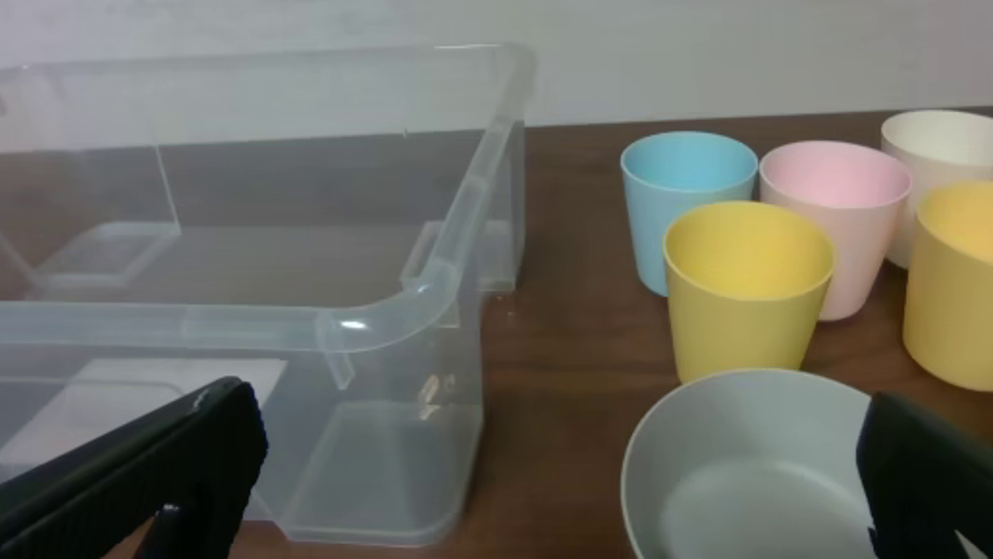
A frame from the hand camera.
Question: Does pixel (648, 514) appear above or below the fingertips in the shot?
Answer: Below.

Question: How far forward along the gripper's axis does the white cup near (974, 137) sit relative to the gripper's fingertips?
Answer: 28.7 centimetres.

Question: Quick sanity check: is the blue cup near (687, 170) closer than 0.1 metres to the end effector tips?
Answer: No.

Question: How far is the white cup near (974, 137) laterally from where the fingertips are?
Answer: 25.2 centimetres to the right.

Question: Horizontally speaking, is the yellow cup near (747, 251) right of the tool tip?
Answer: Yes.

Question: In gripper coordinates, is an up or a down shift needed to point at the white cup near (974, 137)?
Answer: Down.

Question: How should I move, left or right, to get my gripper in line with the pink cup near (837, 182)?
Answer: Right.

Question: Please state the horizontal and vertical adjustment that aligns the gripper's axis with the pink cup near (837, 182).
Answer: 16.2 centimetres to the right, then 6.3 centimetres down.

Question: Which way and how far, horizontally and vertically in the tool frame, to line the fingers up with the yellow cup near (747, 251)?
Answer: 9.6 centimetres to the right, then 7.8 centimetres down.

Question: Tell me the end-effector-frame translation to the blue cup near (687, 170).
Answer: 8.1 centimetres to the right, then 6.6 centimetres down, then 28.7 centimetres forward.

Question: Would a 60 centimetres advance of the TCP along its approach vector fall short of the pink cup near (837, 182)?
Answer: No.

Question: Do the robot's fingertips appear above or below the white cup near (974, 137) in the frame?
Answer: Below.

